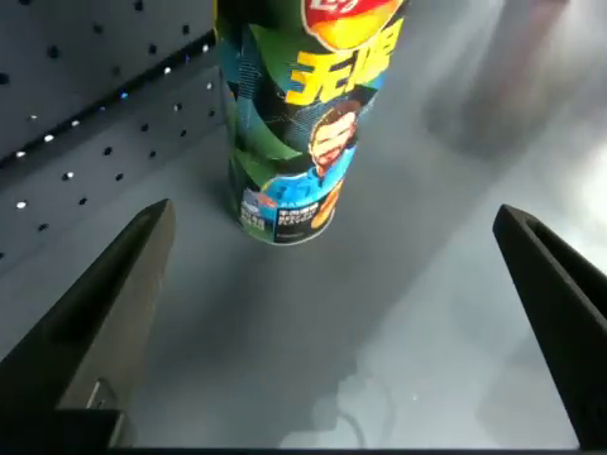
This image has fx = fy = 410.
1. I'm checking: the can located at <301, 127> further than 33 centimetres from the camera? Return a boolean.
false
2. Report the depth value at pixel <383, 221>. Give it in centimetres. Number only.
26.8
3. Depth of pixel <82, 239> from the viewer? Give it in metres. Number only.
0.241
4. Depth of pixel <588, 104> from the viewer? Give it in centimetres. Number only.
34.9
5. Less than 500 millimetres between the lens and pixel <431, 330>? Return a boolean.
true
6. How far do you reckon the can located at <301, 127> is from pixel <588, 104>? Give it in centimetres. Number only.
31.7
